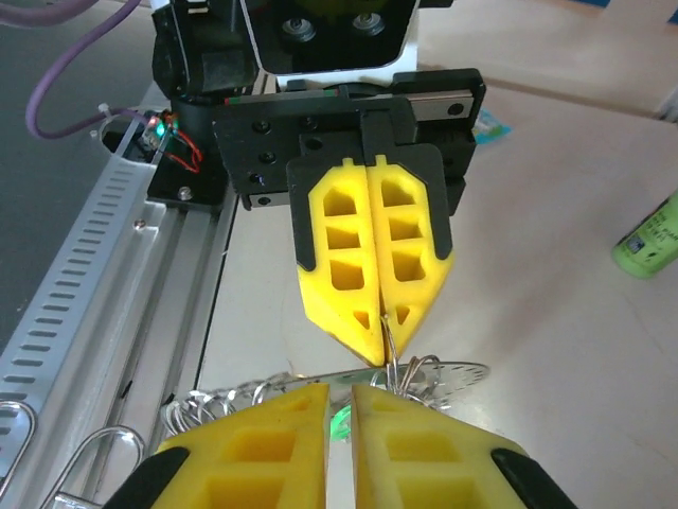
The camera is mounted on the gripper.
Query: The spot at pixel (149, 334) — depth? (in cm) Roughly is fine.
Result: around 31 centimetres
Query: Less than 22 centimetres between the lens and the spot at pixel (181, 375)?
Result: no
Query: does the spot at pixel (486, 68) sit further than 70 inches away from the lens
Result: no
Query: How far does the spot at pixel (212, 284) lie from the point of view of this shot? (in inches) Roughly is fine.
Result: around 14 inches
